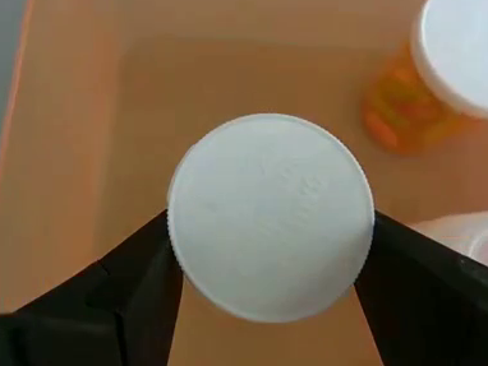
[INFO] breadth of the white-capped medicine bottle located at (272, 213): 0.046 m
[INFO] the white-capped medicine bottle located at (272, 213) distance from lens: 0.093 m
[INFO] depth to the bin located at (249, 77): 0.180 m
